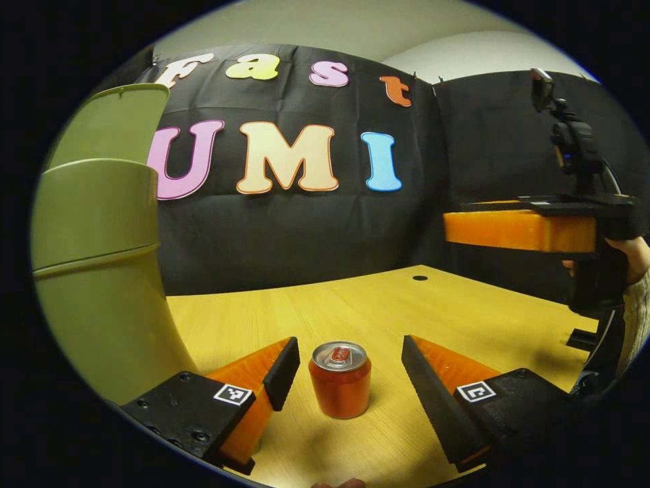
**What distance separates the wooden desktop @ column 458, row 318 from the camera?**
It's roughly 36.4 centimeters from the lens.

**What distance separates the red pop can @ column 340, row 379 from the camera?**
It's roughly 13.2 centimeters from the lens.

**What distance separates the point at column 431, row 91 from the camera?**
It's roughly 71.3 centimeters from the lens.

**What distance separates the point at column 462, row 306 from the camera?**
It's roughly 42.0 centimeters from the lens.

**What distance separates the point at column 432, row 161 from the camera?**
It's roughly 82.0 centimeters from the lens.

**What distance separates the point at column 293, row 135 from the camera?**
It's roughly 63.7 centimeters from the lens.

